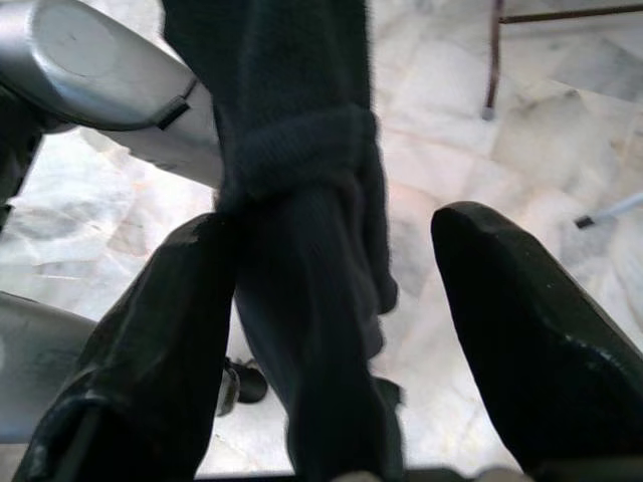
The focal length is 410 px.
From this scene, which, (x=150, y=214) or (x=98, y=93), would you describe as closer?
(x=98, y=93)

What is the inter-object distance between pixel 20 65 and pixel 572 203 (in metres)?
1.043

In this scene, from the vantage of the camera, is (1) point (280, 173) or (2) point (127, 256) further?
(2) point (127, 256)

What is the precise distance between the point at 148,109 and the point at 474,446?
2.765 ft

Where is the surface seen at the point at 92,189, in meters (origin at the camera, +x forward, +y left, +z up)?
(1.035, 0.585, 0.123)

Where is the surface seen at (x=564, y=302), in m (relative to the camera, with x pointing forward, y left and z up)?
(0.061, -0.036, -0.010)

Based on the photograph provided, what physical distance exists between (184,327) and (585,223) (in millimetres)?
1062

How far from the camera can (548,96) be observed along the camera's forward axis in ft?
3.415

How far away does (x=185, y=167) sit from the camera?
1.094ft

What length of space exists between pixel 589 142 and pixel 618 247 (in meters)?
0.270

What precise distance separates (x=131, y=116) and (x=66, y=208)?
2.961ft

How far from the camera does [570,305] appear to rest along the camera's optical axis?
61mm

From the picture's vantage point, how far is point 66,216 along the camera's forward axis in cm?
101.3

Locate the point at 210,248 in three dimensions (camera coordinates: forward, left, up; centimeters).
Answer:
(8.0, 2.2, -0.2)

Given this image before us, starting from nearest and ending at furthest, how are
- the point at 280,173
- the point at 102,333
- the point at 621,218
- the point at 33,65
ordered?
the point at 102,333, the point at 280,173, the point at 33,65, the point at 621,218

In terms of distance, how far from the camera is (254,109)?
84 mm

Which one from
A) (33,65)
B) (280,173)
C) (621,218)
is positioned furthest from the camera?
(621,218)

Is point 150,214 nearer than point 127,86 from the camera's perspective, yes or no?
No

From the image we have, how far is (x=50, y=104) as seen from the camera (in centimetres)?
26.3

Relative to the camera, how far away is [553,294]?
6.2 centimetres

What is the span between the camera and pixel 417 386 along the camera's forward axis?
848 millimetres

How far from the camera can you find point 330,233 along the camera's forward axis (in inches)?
3.13

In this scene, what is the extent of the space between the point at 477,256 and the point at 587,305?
20mm
